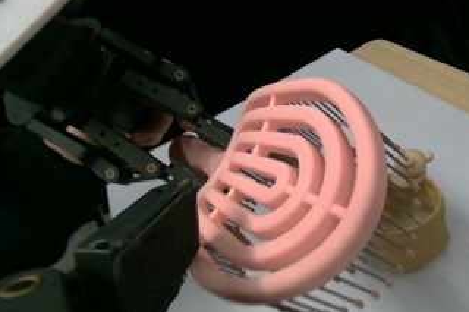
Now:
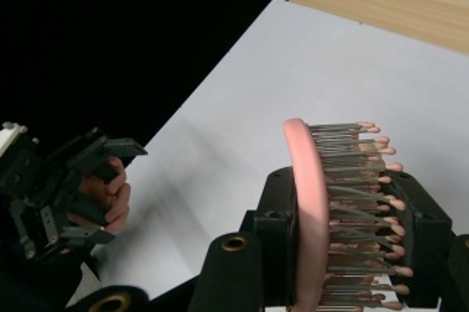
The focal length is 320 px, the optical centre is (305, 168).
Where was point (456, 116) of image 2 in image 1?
out of view
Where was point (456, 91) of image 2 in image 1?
out of view
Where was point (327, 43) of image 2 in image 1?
[377, 90]
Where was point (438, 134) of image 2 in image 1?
[461, 175]
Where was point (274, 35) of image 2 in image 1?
[332, 74]
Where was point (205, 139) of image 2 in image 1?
hidden
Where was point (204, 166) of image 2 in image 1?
hidden
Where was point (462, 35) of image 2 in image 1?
out of view
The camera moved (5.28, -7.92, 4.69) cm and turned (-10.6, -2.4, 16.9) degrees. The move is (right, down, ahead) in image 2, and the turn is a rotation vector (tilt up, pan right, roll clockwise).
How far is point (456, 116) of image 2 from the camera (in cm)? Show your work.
Same point in image 1: out of view, so can't triangulate
Depth by eye ~ 30.4 cm
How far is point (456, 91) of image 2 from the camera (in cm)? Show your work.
Same point in image 1: out of view, so can't triangulate
Depth by eye ~ 31.6 cm
